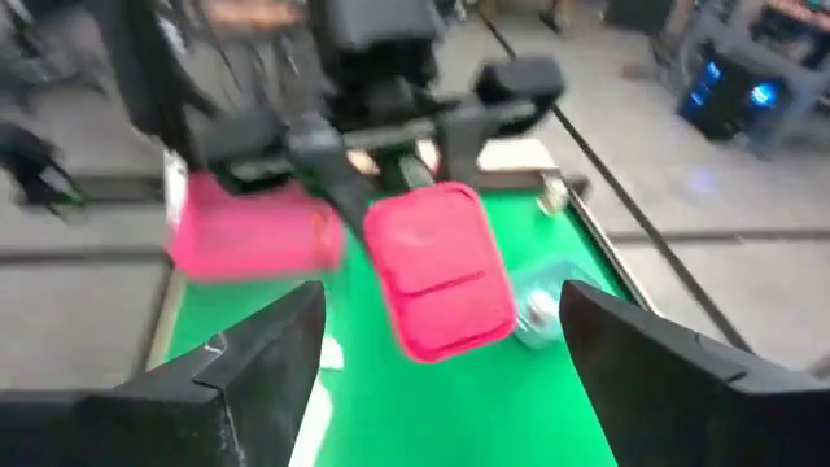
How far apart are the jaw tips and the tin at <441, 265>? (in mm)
56
